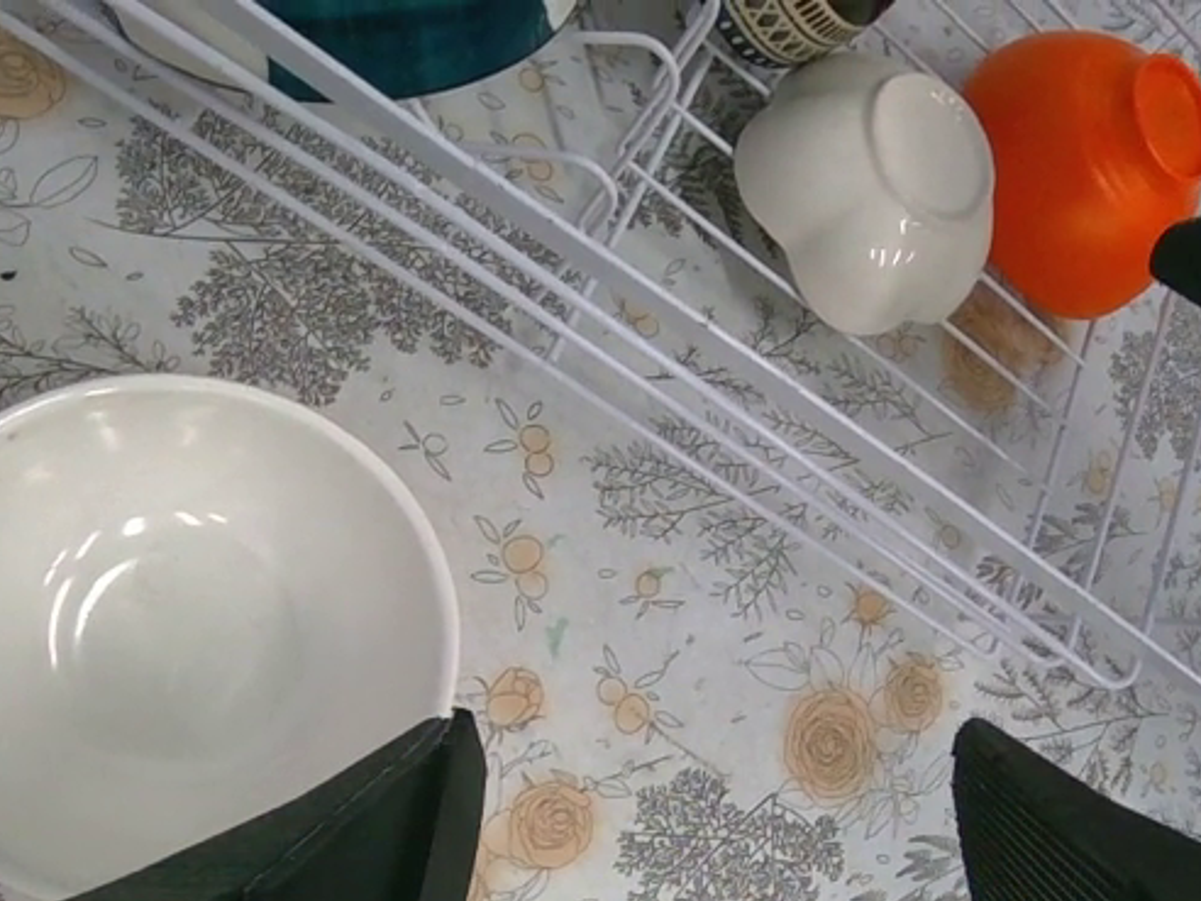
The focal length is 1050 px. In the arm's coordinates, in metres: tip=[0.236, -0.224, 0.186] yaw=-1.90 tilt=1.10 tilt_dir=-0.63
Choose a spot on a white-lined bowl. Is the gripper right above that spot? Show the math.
White-lined bowl: pixel (150, 623)
Going straight down, the gripper lands at: (406, 738)
Gap right in the picture ≈ -0.068 m
Gap up in the picture ≈ 0.028 m
Picture right, in the arm's axes = (cos(yaw), sin(yaw)) = (cos(-1.90), sin(-1.90)) = (-0.323, -0.946)
Picture up, in the arm's axes = (-sin(yaw), cos(yaw)) = (0.946, -0.323)
Move = gap right × picture right + gap up × picture up = -0.068 × (-0.323, -0.946) + 0.028 × (0.946, -0.323) = (0.048, 0.055) m
New position = tip + move = (0.236, -0.224) + (0.048, 0.055) = (0.284, -0.169) m
Distance to move = √(0.048² + 0.055²) = 0.073 m
Lined up (within 0.02 m)? 0.073 ≥ 0.02, so no
